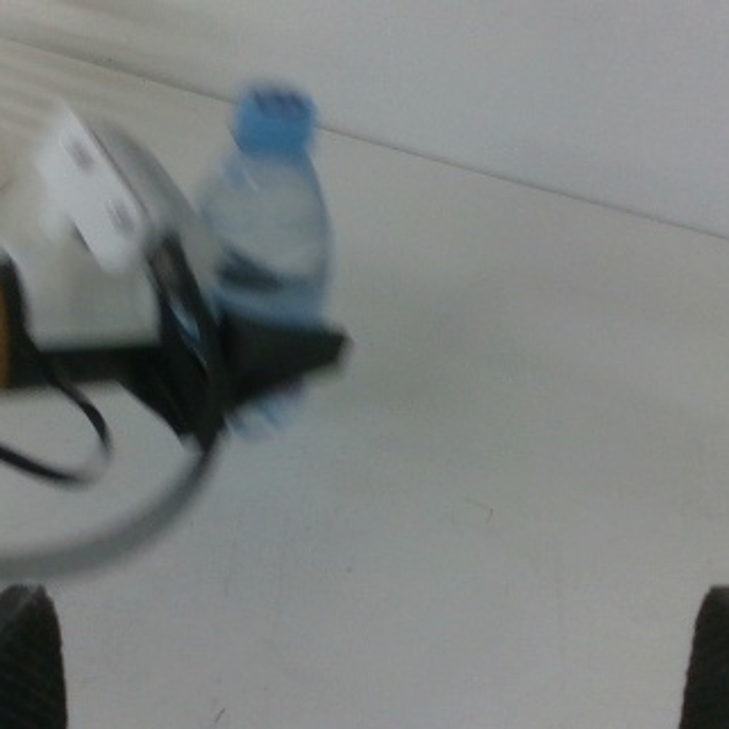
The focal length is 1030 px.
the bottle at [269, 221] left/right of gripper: Left.
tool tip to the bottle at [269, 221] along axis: 30.4 cm.
